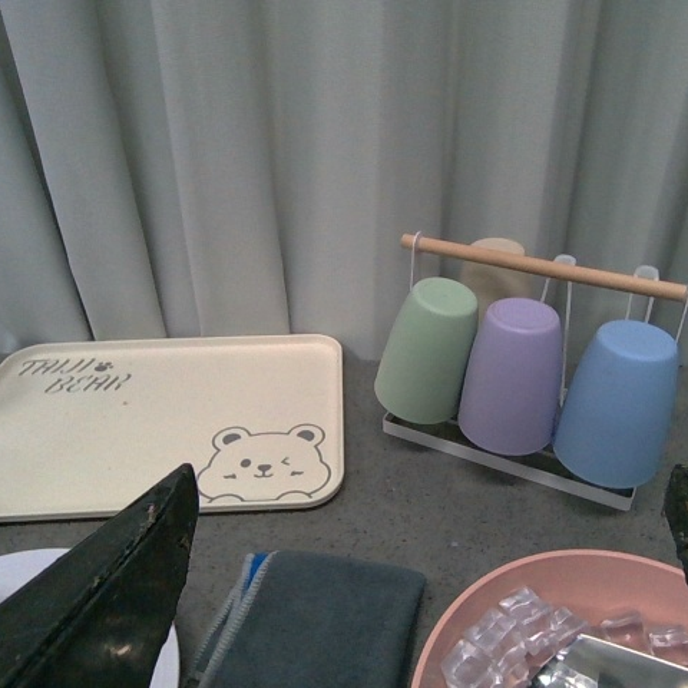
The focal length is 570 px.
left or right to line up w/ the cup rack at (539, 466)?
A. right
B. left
A. right

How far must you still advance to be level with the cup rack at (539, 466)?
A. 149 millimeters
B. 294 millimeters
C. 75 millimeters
B. 294 millimeters

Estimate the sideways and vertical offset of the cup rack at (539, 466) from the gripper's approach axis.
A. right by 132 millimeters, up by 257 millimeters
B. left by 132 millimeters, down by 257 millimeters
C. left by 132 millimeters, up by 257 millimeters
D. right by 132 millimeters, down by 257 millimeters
D. right by 132 millimeters, down by 257 millimeters

